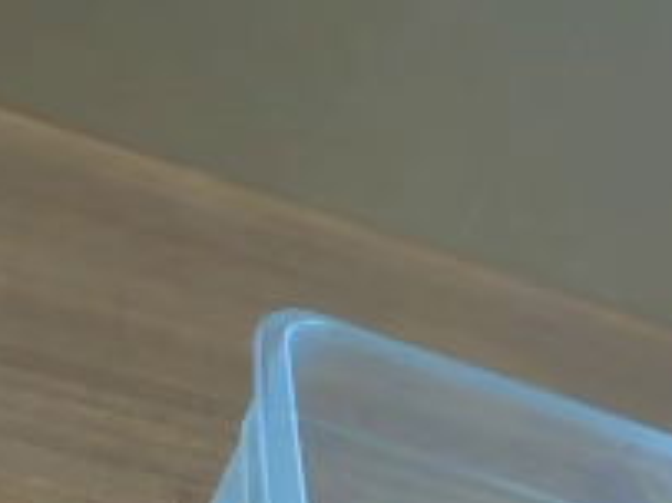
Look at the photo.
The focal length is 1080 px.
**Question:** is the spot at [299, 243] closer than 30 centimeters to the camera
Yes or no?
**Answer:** no

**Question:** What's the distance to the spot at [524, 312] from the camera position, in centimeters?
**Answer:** 65.7 centimeters

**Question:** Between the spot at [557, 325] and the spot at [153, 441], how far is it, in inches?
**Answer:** 12.9 inches

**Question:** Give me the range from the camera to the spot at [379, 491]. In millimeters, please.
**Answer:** 360 millimeters

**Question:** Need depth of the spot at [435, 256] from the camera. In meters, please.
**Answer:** 0.674 meters

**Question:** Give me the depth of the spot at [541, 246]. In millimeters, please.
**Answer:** 694 millimeters

